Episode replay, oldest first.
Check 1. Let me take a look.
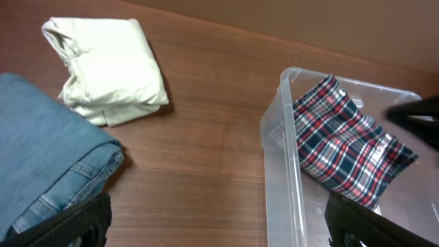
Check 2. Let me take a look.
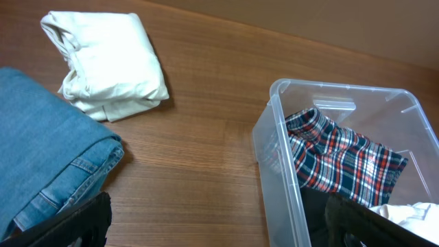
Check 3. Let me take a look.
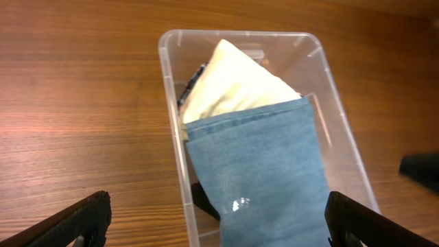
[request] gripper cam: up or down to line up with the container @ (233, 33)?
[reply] Up
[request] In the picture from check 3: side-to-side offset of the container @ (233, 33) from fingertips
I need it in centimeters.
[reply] Right 2.0 cm
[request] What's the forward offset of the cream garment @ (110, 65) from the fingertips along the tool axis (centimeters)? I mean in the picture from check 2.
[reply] Around 28.6 cm
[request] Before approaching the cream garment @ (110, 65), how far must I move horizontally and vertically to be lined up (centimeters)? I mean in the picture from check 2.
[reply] Left 17.6 cm, up 0.1 cm
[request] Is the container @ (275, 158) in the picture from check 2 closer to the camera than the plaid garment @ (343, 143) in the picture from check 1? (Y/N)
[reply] Y
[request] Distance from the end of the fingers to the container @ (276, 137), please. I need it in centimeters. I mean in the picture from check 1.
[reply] Around 27.4 cm
